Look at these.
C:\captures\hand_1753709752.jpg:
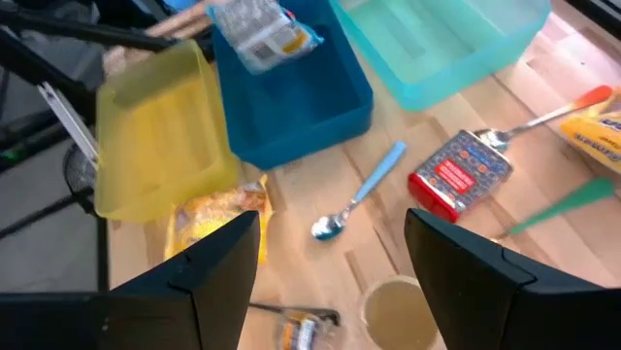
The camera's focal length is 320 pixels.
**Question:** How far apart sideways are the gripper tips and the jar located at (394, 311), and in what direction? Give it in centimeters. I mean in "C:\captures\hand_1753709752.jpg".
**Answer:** 5 right

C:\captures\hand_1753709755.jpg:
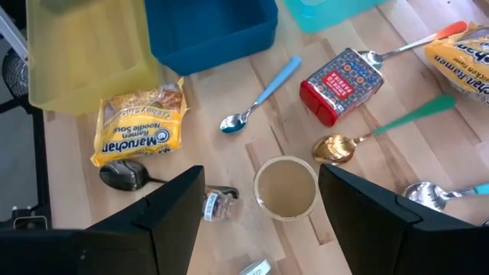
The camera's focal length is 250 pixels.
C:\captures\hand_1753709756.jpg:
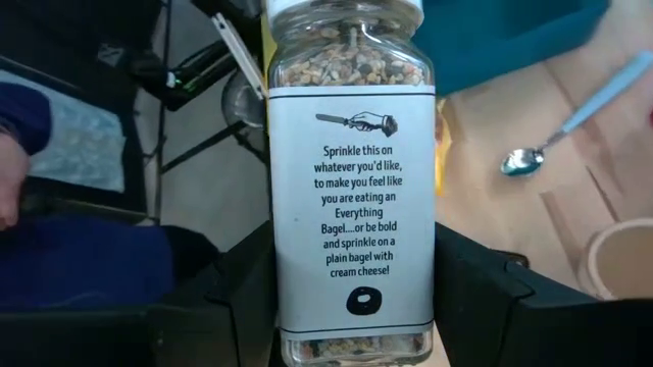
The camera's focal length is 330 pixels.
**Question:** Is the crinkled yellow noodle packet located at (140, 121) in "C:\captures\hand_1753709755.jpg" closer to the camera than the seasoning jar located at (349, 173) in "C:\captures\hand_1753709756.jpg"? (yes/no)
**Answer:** No.

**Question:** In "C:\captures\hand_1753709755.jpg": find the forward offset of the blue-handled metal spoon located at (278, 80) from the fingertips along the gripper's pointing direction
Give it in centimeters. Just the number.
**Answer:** 27

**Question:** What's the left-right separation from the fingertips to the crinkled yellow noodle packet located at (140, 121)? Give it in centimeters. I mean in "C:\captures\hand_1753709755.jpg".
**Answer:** 15 left

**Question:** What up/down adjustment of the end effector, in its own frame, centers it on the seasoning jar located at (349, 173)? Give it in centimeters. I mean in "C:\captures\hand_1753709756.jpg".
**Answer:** 3 up

